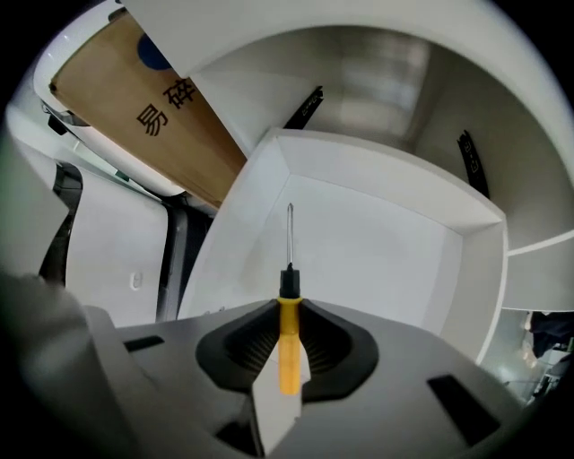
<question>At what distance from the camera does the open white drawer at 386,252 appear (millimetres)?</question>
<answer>Its depth is about 150 millimetres.</answer>
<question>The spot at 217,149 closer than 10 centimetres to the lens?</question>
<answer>No.</answer>
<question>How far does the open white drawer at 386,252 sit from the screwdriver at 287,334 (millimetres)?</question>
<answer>It comes to 148 millimetres.</answer>
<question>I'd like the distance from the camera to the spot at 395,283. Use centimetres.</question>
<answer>Somewhere near 14 centimetres.</answer>
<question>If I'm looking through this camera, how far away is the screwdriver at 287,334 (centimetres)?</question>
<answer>I'd say 10 centimetres.</answer>
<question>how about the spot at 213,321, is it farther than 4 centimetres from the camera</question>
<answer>Yes.</answer>
